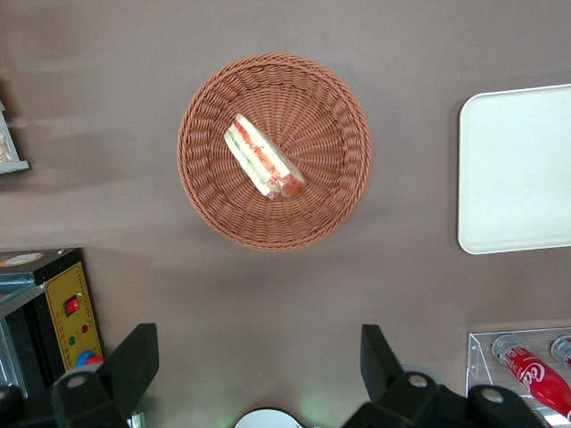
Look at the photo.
Q: Quick one: fingertip distance to the round reddish-brown wicker basket at (206, 205) in cm?
A: 40.9 cm
Q: how far up or down should you move the gripper, in its own frame, to line up on the sandwich at (263, 160) in cm?
A: up by 7.8 cm
Q: Give me the depth of the sandwich at (263, 160). Use cm.
A: 47.0 cm
